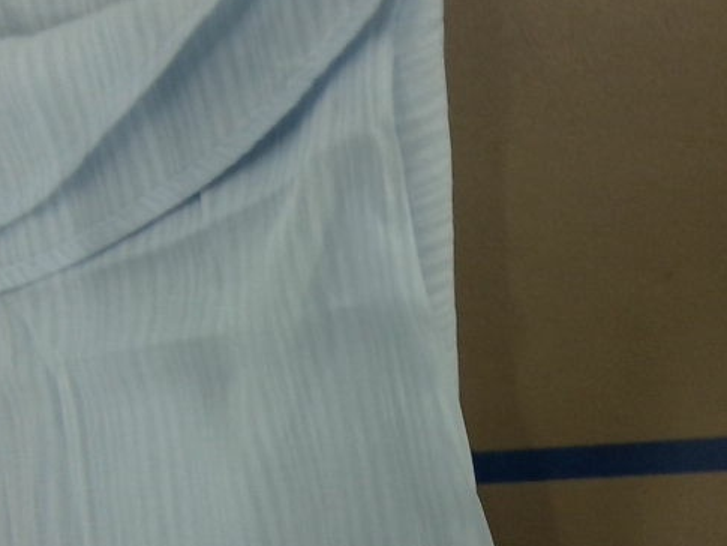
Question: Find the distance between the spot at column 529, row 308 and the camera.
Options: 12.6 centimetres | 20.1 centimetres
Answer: 20.1 centimetres

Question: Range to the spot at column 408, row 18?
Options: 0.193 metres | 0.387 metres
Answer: 0.193 metres

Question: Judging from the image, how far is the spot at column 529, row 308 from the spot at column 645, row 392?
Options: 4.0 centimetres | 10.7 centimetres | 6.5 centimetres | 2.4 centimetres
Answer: 4.0 centimetres

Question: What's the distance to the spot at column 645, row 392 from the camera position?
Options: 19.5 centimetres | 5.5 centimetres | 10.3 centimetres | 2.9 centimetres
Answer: 19.5 centimetres

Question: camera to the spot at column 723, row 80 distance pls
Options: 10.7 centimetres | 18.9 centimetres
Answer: 18.9 centimetres

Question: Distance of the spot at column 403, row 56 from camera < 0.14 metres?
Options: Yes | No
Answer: No

